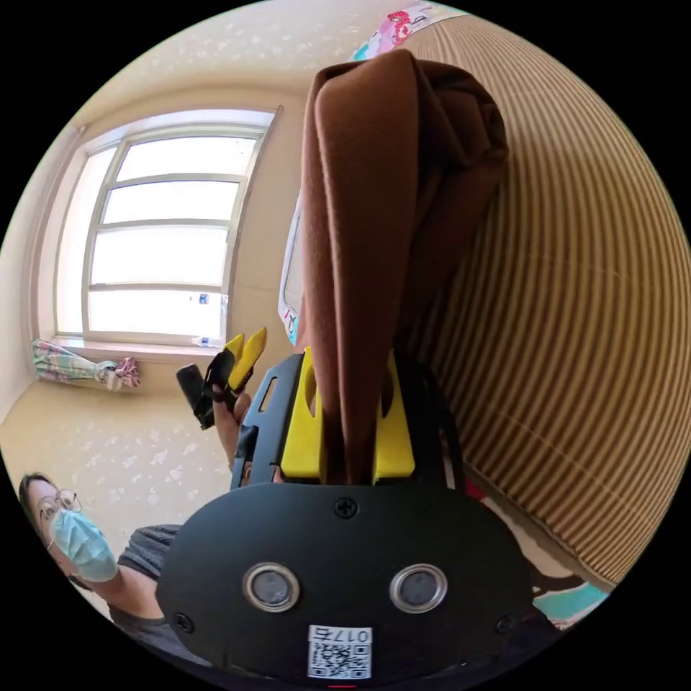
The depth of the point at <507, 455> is 8.0 centimeters.
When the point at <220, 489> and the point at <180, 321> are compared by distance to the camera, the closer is the point at <220, 489>.
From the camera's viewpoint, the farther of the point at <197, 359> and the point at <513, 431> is the point at <197, 359>.
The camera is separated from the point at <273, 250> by 103.3 centimeters.
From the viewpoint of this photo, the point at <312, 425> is 7.3 centimeters away.
